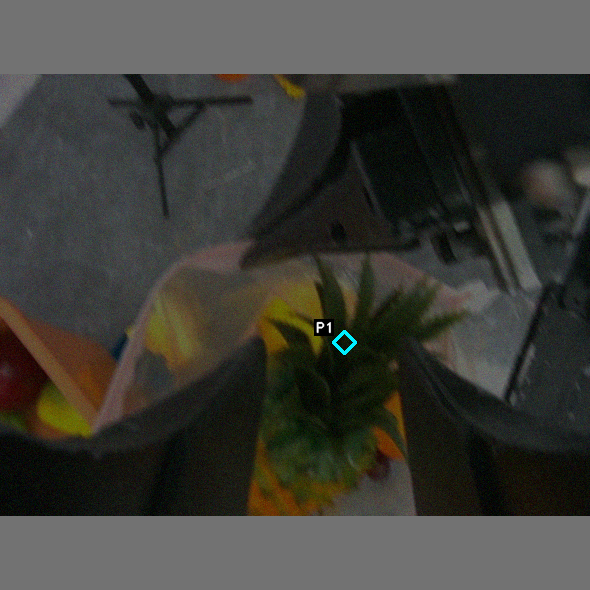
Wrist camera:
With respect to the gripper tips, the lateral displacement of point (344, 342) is 0.006 m right.
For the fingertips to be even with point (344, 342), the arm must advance 0.019 m.
